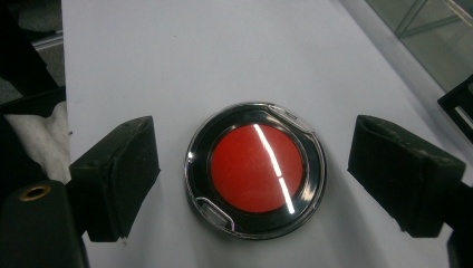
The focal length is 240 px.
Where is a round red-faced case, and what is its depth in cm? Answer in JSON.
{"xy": [254, 159], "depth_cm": 11.0}
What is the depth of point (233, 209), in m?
0.102
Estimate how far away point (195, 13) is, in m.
0.158
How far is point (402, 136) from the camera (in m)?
0.072
